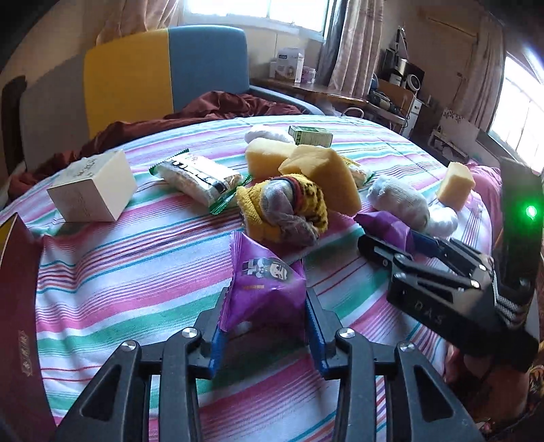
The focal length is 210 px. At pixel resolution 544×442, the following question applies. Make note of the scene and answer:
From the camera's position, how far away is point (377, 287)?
144 millimetres

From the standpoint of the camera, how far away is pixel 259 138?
9.45 inches

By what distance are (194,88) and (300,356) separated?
0.966 meters

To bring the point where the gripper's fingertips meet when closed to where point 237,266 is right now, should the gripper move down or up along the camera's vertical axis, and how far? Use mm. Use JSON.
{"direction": "up", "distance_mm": 21}

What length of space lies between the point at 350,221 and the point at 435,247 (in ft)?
0.299

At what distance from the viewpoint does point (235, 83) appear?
762mm

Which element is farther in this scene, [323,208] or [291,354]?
[323,208]

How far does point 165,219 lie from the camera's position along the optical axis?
172mm

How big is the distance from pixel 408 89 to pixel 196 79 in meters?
1.968

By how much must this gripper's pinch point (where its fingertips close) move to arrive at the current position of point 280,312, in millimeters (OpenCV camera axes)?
(7, 2, -33)

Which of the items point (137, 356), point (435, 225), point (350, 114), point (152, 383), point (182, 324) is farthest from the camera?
point (350, 114)

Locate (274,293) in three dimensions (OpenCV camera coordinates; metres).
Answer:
(0.003, 0.026, 0.094)

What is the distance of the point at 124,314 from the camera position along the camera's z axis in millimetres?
107

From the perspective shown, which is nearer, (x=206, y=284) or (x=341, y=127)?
(x=206, y=284)

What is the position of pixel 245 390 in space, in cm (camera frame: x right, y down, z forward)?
(-1.1, 8.1, 8.9)

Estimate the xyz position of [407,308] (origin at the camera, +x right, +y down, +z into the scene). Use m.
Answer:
(0.082, 0.042, 0.097)

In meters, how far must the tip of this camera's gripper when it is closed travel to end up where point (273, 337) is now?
0.030

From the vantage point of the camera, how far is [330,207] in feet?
0.572

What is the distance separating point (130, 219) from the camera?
6.53 inches

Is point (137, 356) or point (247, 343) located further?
point (247, 343)

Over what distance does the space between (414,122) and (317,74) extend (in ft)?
4.182

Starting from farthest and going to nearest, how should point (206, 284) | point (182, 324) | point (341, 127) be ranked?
point (341, 127)
point (206, 284)
point (182, 324)

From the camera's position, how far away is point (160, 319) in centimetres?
11.0

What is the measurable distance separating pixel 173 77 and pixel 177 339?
94.2 centimetres

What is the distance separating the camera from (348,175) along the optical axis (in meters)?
0.159

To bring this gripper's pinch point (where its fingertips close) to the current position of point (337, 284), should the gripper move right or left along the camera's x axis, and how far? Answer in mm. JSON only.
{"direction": "right", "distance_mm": 52}
